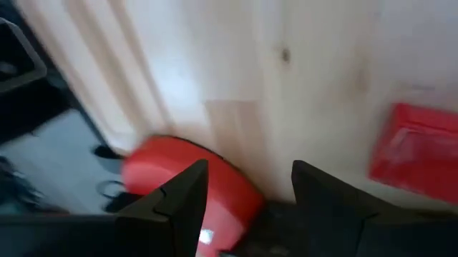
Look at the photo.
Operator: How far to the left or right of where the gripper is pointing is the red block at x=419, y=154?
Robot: 6.7 centimetres right or so.
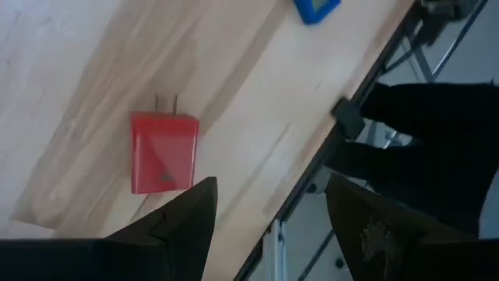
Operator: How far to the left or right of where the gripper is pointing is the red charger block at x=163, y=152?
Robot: 7.4 centimetres left or so.
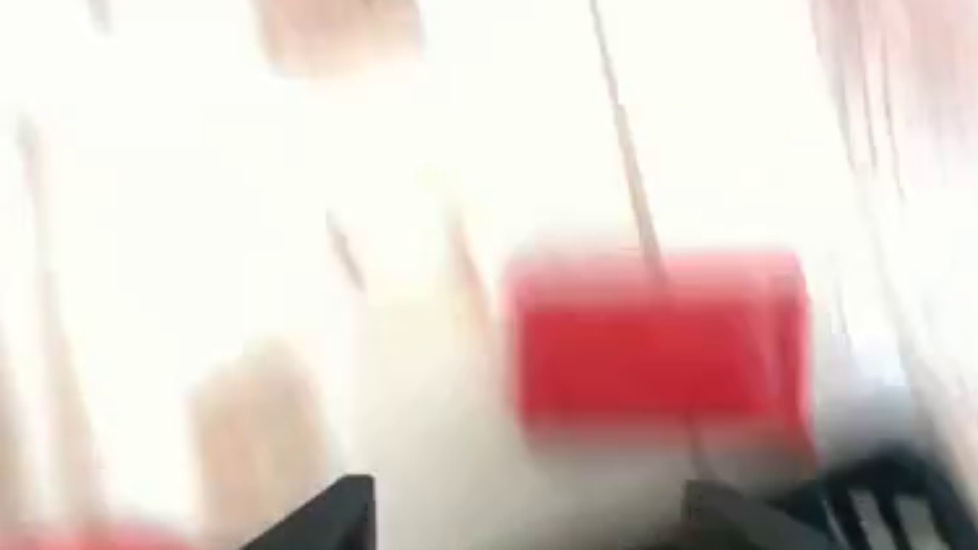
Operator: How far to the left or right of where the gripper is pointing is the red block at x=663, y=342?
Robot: 3.6 centimetres right or so.
